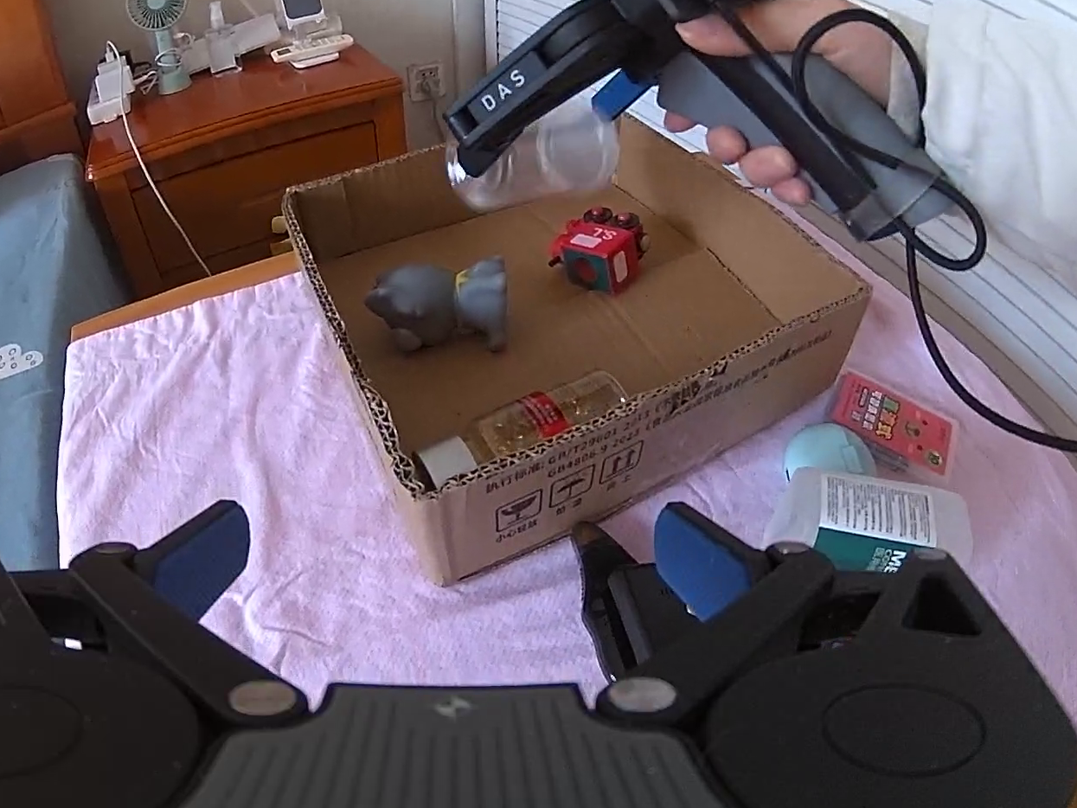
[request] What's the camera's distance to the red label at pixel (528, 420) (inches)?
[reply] 10.3 in.
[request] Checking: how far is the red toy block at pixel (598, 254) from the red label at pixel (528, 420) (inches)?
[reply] 5.4 in.
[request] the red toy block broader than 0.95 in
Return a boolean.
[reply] True
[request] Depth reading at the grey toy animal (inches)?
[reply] 12.8 in.
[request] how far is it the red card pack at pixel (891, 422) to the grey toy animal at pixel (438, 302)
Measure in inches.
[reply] 10.3 in.
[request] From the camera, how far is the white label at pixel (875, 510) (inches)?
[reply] 8.1 in.
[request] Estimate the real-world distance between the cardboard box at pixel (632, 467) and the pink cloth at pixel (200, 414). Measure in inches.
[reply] 9.2 in.
